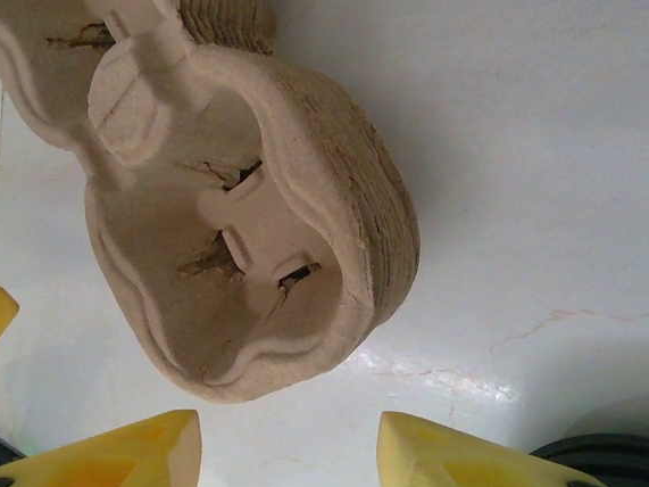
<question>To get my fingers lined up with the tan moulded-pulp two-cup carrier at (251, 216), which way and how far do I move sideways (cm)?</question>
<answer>Left by 1.5 centimetres.</answer>
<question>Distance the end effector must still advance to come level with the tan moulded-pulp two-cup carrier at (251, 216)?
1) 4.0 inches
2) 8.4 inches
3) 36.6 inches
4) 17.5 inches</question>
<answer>1) 4.0 inches</answer>
